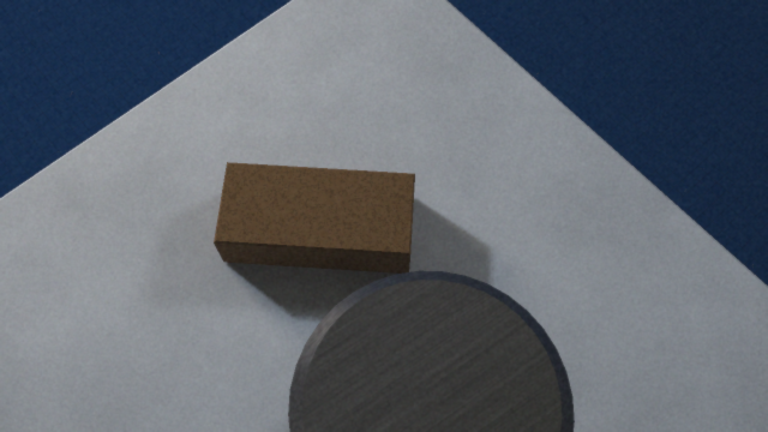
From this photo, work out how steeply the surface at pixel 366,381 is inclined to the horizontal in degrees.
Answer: 0
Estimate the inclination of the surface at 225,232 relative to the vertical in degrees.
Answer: 90
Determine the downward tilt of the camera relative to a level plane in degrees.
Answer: 66
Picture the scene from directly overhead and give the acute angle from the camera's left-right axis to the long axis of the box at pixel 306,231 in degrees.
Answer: 4
